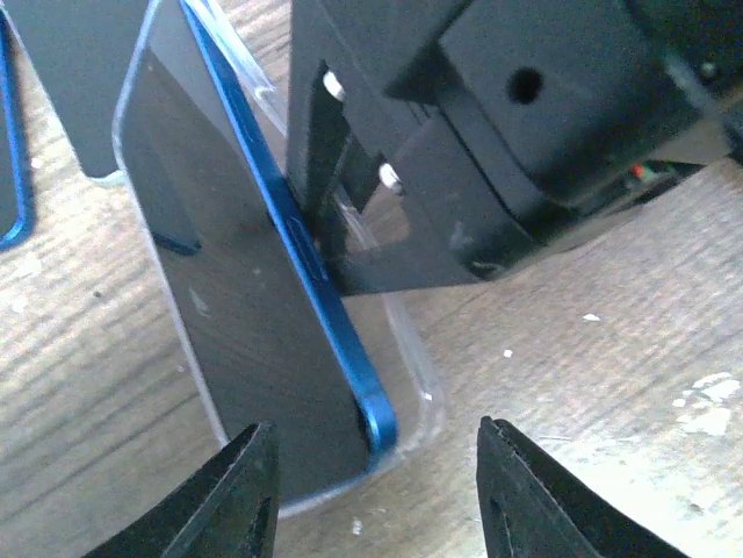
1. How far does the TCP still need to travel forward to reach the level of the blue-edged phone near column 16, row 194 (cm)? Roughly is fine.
The blue-edged phone near column 16, row 194: 13 cm.
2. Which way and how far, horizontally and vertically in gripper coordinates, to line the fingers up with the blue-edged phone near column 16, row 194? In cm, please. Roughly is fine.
You'd move 16 cm left and 2 cm up.
